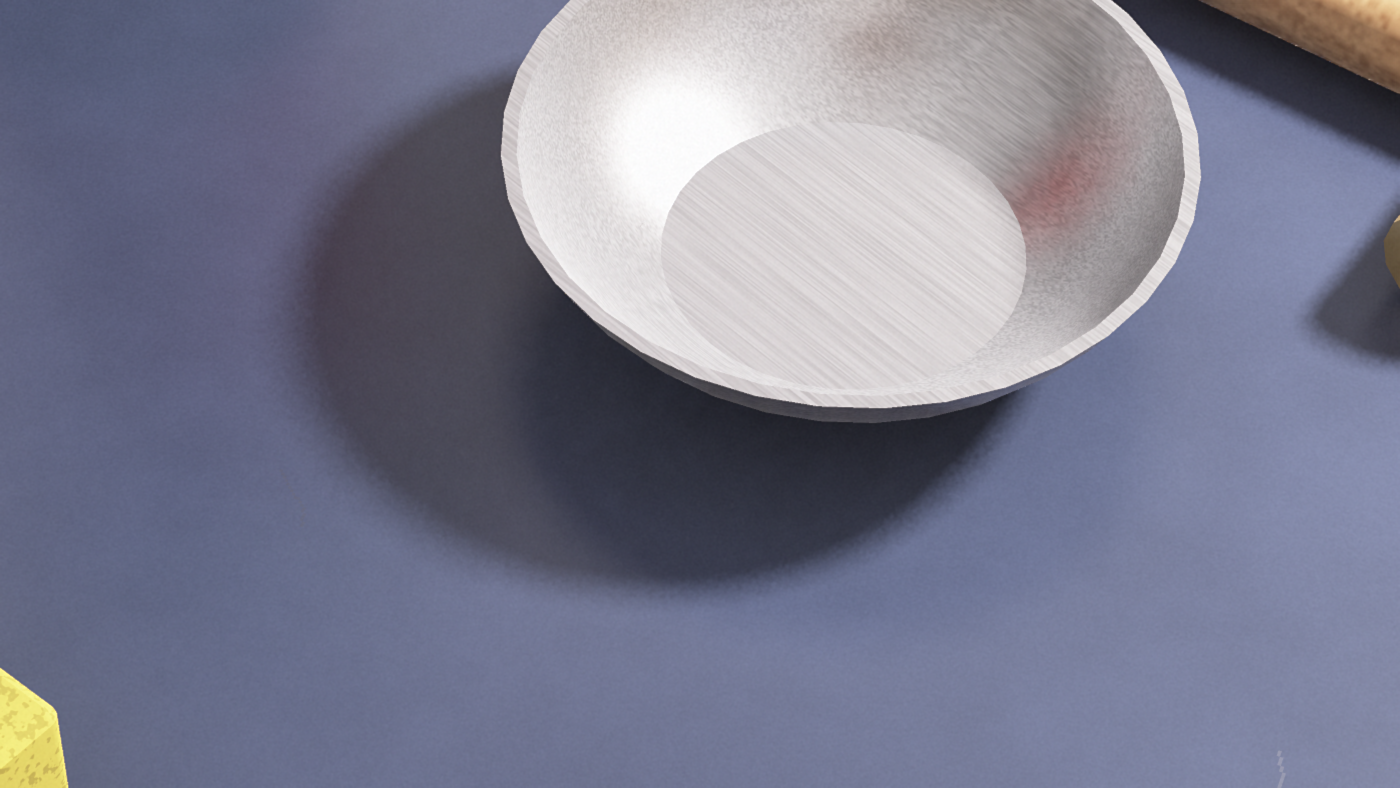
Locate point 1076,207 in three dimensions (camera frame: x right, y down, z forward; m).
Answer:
(0.074, -0.037, 0.828)

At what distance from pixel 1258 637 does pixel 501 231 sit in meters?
0.17

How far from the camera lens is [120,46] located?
34.19 inches

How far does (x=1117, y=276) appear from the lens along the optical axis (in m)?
0.80

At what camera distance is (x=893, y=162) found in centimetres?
84.5

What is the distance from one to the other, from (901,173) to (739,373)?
0.07m

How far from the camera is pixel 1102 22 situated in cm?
83.3

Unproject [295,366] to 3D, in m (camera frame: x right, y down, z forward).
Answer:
(-0.078, -0.005, 0.811)

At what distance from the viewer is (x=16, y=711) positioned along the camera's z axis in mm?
711

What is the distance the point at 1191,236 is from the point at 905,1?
75mm

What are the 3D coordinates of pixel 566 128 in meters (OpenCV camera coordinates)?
(-0.026, -0.052, 0.824)

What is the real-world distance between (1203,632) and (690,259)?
130 mm

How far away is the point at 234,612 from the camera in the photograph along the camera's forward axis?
771mm

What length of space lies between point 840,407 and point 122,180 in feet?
0.56

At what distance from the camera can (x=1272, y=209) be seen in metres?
0.84

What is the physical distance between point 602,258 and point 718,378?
0.190 feet

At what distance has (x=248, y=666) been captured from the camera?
763 millimetres

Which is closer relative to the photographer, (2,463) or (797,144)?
(2,463)

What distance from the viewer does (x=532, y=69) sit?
0.82 meters
